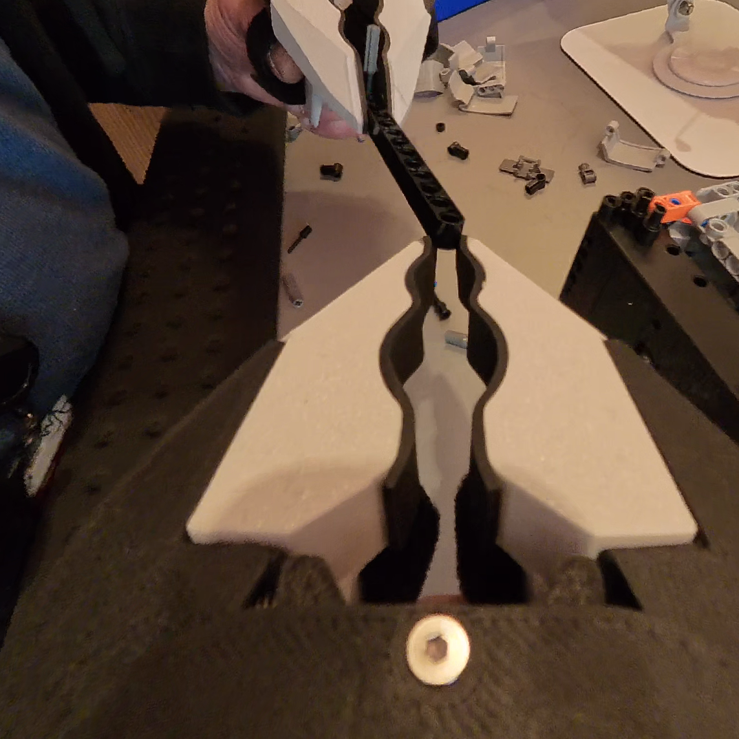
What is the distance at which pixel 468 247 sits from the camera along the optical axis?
4.70 inches

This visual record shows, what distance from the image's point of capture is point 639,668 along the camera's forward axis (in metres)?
0.050

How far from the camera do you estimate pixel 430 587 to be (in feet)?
0.763

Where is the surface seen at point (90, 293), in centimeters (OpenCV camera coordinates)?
(-14.2, -4.3, 29.3)

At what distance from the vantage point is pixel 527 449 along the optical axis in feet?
0.244

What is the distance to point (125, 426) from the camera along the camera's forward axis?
0.916ft

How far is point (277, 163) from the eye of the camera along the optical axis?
381 millimetres

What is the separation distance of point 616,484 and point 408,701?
0.120ft

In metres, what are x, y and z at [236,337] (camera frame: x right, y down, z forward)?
(-0.069, -0.020, 0.296)

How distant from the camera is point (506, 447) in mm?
75

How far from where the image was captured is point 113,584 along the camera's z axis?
0.220 feet

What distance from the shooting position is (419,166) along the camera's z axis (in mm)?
150

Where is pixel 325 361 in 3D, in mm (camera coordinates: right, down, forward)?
(-7, -2, 93)
